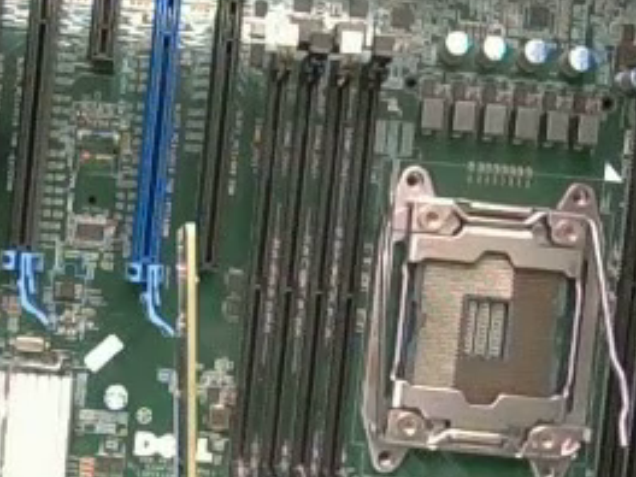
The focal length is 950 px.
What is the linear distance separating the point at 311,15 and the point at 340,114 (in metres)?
0.04

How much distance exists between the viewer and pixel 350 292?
0.33 meters

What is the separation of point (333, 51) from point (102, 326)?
119mm

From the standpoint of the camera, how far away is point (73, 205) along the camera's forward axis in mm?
312

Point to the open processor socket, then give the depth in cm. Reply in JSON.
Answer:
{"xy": [487, 338], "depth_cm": 33.2}

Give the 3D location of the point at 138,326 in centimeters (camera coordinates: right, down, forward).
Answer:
(-6.0, 3.0, 31.5)

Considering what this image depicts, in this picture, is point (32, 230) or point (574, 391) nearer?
point (32, 230)

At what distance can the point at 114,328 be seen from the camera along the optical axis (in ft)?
1.03

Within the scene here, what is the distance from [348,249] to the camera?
32.6cm

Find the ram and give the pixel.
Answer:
[193,430]

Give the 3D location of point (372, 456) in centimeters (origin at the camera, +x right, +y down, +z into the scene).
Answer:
(1.8, 7.4, 32.7)

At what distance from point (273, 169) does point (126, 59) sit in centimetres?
6.2

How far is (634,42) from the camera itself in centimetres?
34.6

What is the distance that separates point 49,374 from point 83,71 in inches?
4.05

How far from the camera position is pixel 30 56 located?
307mm

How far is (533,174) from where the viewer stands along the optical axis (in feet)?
1.11

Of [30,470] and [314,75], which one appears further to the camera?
[314,75]

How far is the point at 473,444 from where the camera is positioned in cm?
32.8
